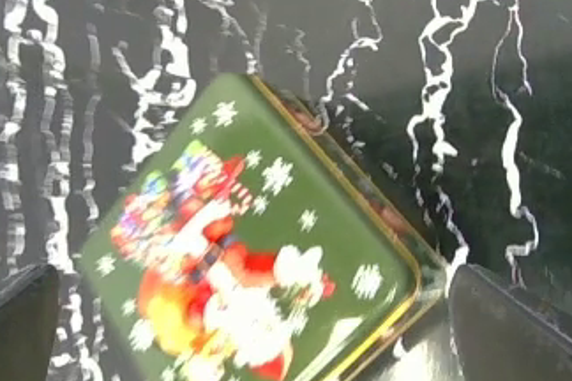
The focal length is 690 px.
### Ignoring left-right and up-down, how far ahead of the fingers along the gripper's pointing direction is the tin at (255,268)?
Around 0.127 m forward.

